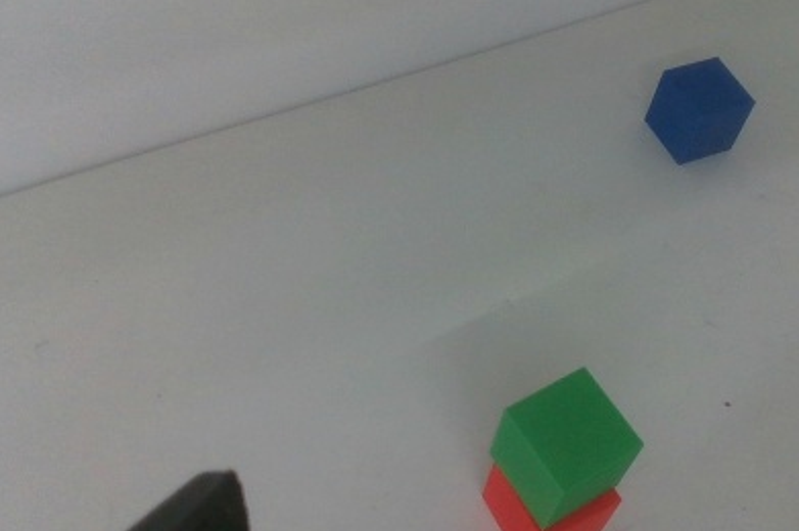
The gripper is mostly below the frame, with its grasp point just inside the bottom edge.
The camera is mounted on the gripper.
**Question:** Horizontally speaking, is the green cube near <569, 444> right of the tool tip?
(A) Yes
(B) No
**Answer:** (A)

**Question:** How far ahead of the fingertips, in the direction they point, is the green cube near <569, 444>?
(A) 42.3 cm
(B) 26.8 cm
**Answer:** (B)

